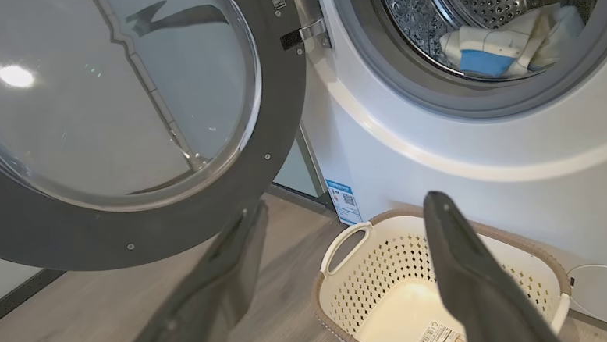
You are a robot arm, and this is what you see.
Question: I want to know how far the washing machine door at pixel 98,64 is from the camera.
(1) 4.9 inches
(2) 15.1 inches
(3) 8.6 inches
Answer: (2)

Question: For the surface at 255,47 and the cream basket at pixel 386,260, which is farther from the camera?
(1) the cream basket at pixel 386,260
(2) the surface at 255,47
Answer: (1)

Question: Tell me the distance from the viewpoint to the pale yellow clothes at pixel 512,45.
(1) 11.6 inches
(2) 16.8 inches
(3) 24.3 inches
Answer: (2)

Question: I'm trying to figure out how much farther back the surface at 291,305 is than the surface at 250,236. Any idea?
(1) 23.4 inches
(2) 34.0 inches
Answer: (1)

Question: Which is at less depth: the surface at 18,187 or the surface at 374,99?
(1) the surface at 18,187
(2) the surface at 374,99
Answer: (1)

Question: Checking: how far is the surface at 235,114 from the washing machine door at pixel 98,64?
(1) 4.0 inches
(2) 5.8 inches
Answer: (2)

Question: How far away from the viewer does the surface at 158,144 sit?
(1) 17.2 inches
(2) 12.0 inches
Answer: (1)

